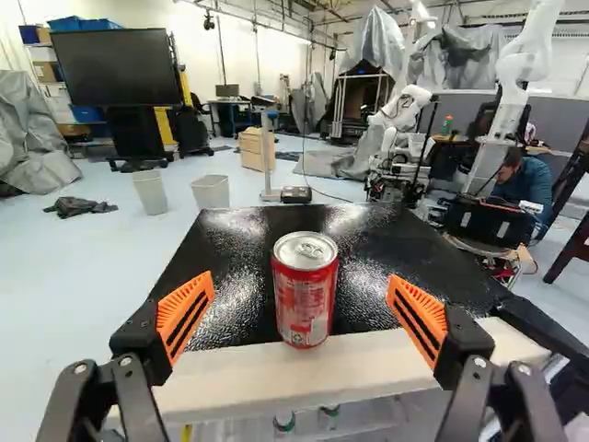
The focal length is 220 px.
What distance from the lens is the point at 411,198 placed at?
2179mm

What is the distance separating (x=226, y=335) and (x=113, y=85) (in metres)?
4.163

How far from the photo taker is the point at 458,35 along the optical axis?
2903 millimetres

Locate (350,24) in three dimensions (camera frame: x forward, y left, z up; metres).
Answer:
(7.536, -1.677, 7.201)

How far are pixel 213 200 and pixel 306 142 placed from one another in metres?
4.728

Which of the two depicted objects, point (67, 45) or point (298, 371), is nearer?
point (298, 371)

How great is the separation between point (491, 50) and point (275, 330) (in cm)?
507.9

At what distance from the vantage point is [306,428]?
504 mm

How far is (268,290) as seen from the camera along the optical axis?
0.954 feet

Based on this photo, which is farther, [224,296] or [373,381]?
[224,296]

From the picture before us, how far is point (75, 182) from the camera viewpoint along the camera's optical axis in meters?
3.068

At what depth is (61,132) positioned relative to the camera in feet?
13.043

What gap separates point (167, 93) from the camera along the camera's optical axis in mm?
2966

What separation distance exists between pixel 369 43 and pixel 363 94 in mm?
871

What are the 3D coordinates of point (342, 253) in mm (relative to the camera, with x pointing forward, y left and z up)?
(358, -66, -38)

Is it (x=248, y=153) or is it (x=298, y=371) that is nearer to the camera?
(x=298, y=371)

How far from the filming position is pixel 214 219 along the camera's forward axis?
46.4 cm
